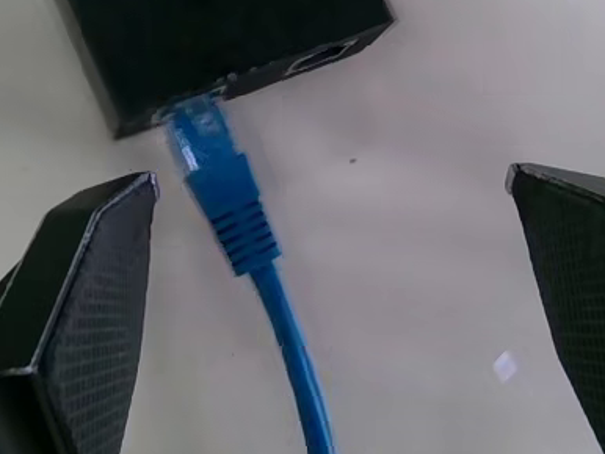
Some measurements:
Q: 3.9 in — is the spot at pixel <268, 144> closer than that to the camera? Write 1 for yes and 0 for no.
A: 0
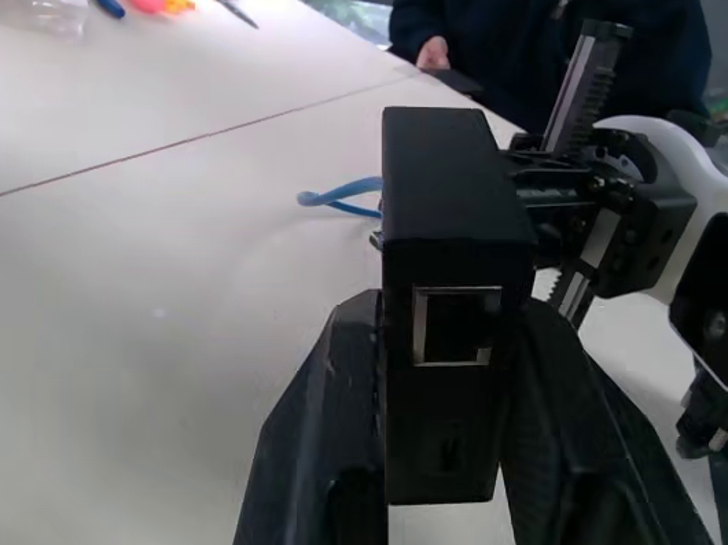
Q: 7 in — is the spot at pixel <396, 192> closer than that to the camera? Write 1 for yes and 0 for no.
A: 1
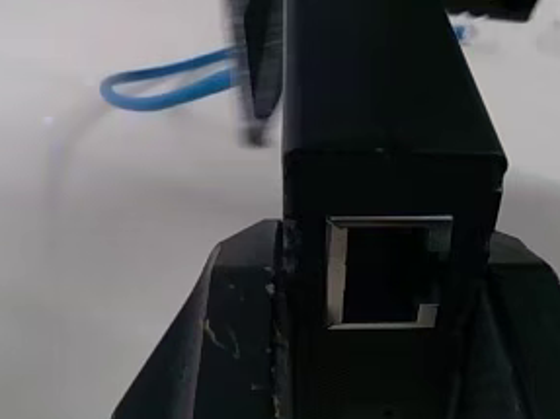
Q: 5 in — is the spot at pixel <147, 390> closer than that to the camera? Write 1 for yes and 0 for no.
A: 1
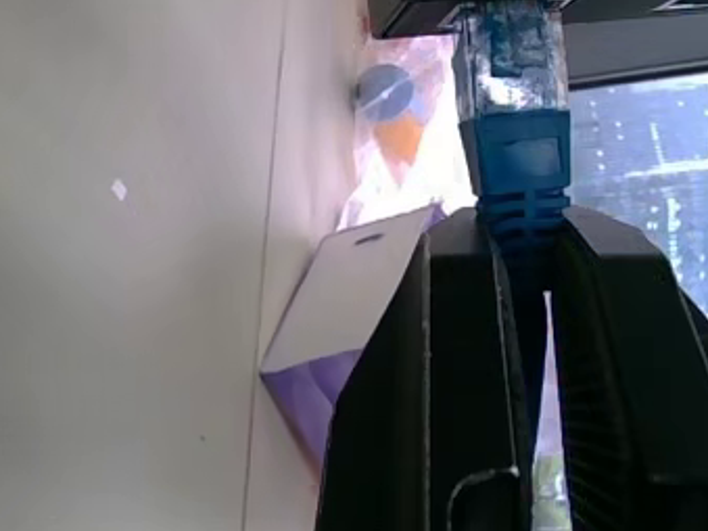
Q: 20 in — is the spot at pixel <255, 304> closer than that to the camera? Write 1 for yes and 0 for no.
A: 1
